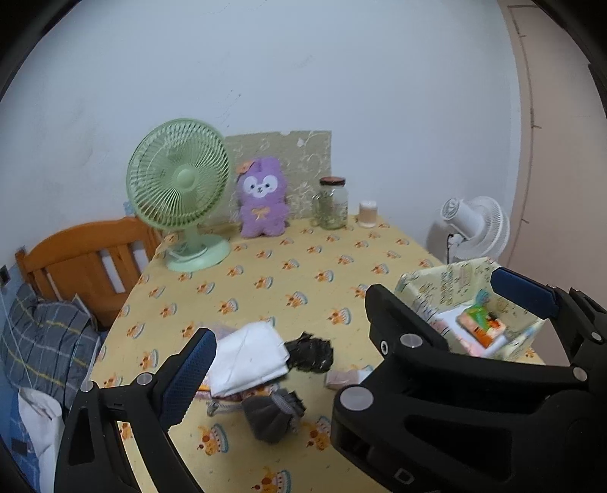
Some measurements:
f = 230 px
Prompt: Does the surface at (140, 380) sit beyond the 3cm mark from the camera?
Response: yes

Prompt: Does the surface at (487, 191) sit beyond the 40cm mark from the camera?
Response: yes

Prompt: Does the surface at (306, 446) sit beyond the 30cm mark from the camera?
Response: no

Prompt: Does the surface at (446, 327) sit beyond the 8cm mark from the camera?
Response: yes

